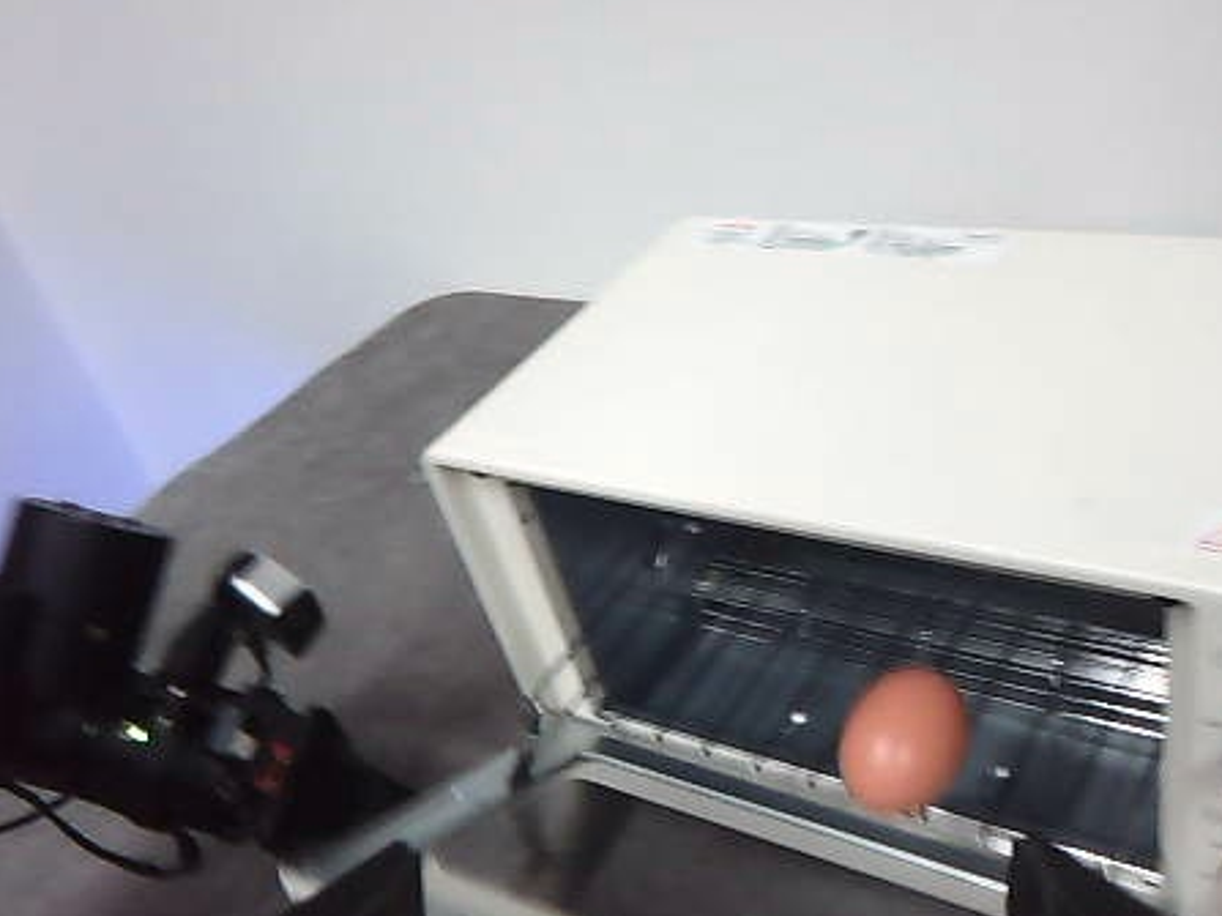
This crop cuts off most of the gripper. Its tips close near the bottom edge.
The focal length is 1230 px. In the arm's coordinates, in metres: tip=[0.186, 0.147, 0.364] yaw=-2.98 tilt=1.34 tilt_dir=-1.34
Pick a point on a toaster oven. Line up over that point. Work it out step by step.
Toaster oven: at (1103, 392)
Spot straight below the gripper: below the picture
Gap right in the picture ~ 0.104 m
Gap up in the picture ~ 0.303 m
Picture right, in the arm's axes = (cos(yaw), sin(yaw)) = (cos(-2.98), sin(-2.98)) = (-0.987, -0.161)
Picture up, in the arm's axes = (-sin(yaw), cos(yaw)) = (0.161, -0.987)
Move = gap right * picture right + gap up * picture up = 0.104 * (-0.987, -0.161) + 0.303 * (0.161, -0.987) = (-0.054, -0.316) m
Goal = tip + move = (0.186, 0.147) + (-0.054, -0.316) = (0.132, -0.169) m
Distance to move = sqrt((-0.054)**2 + (-0.316)**2) = 0.321 m
Lined up already (within 0.02 m)? 0.321 >= 0.02, so no
